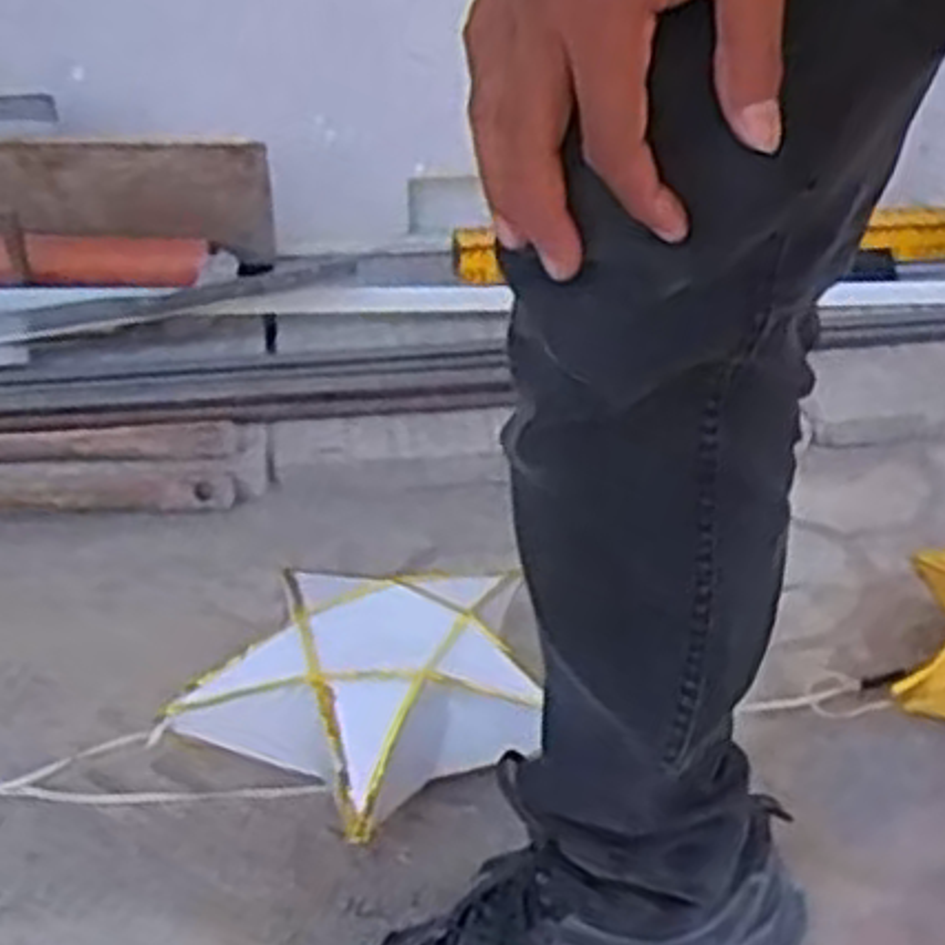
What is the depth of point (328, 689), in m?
0.852
